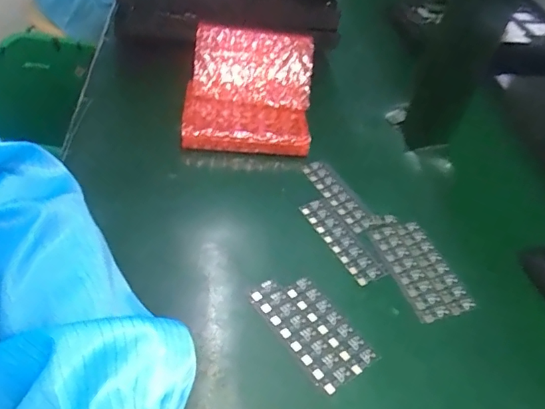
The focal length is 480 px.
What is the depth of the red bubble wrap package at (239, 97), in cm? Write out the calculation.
Edge pixels: (185, 91), (310, 91)
Physical span ≈ 12.8 cm
Span in pixels = 310 - 185 = 125 px
Depth = focal length · physical span / span in pixels = 480 · 12.8 / 125 = 49.2 cm
